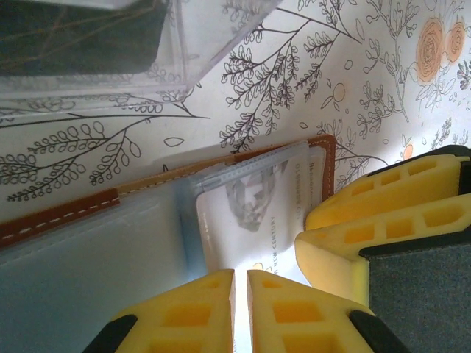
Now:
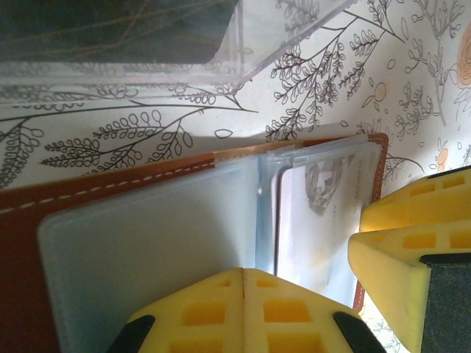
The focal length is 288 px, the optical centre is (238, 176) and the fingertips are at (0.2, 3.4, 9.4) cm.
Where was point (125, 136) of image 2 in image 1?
[65, 149]
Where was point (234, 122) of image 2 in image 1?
[185, 129]
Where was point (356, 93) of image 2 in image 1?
[314, 94]
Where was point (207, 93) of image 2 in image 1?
[152, 102]
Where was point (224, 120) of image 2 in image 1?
[174, 128]
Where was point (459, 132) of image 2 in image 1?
[423, 128]
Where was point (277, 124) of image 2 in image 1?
[231, 129]
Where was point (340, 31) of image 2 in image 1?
[292, 34]
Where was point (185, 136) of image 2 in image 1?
[131, 146]
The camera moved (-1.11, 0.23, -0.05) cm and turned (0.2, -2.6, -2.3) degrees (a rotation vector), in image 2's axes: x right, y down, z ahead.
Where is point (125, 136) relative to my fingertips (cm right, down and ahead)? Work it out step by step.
In image 1: (65, 149)
Lens distortion: small
With the camera's turn undone = (65, 149) rotated by (-0.2, 2.6, 2.3) degrees = (84, 144)
Disparity in x = 84 - 125 = -41 px
Pixels from centre = 84 - 238 = -154 px
Depth = (focal length * move right - pixels from centre * move ahead) / disparity = (288 * (-1.11) - (-154) * (-0.05)) / (-41) = (-319.68 - 7.7) / (-41) = -327.38 / (-41) = 8.0 cm
Right of the camera = (x - centre x) * depth / focal length = (125 - 238) * 8.0 / 288 = -3.1 cm
Down from the camera = (y - centre y) * depth / focal length = (136 - 176) * 8.0 / 288 = -1.1 cm
From the fingertips = (right, down, depth) - fingertips = (-3.1, -1.1, 8.0) - (0.2, 3.4, 9.4) = (-3.3, -4.5, -1.4) cm
Between the fingers? no
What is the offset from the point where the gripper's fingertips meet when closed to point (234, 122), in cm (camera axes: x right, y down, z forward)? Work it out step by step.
In image 1: (185, 129)
Lens distortion: small
With the camera's turn undone = (185, 129) rotated by (-0.2, 2.6, 2.3) degrees = (200, 129)
Disparity in x = 200 - 234 = -34 px
Pixels from centre = 200 - 238 = -38 px
Depth = (focal length * move right - pixels from centre * move ahead) / disparity = (288 * (-1.11) - (-38) * (-0.05)) / (-34) = (-319.68 - 1.9) / (-34) = -321.58 / (-34) = 9.5 cm
Right of the camera = (x - centre x) * depth / focal length = (234 - 238) * 9.5 / 288 = -0.1 cm
Down from the camera = (y - centre y) * depth / focal length = (122 - 176) * 9.5 / 288 = -1.8 cm
From the fingertips = (right, down, depth) - fingertips = (-0.1, -1.8, 9.5) - (0.2, 3.4, 9.4) = (-0.3, -5.2, 0.1) cm
Between the fingers? no
